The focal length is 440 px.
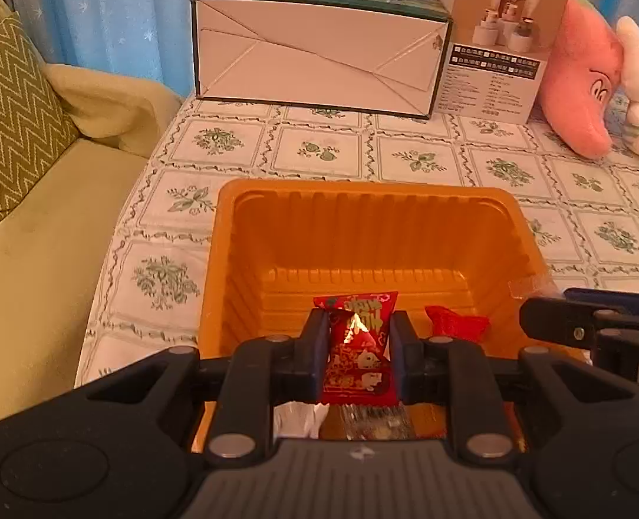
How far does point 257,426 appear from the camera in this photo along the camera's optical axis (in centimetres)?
7.0

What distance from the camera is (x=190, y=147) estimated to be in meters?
0.417

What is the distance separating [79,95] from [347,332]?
102.4 centimetres

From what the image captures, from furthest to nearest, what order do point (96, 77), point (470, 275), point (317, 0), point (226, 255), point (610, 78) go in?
point (96, 77) → point (610, 78) → point (317, 0) → point (470, 275) → point (226, 255)

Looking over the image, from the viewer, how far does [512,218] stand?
11.67 inches

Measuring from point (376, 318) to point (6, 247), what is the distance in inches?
35.02

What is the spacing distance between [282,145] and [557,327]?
33.0cm

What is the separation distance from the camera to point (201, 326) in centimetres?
22.6

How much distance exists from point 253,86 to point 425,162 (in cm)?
20.9

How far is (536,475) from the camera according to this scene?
5.2 centimetres

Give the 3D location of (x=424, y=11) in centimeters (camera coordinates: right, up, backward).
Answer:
(10.6, 25.7, -39.6)

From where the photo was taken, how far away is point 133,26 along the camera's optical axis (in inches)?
35.07

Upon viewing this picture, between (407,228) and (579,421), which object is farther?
(407,228)

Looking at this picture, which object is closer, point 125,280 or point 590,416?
point 590,416

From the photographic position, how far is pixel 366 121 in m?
0.469

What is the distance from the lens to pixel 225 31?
0.414m

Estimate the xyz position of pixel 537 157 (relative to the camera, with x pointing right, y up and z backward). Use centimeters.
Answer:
(25.0, 11.4, -45.3)

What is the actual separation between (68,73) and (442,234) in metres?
0.988

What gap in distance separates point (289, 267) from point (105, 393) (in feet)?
0.840

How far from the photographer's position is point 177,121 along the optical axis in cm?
44.6

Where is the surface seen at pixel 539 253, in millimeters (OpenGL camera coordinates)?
(150, 2, -275)

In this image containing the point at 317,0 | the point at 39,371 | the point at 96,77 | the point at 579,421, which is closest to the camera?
the point at 579,421
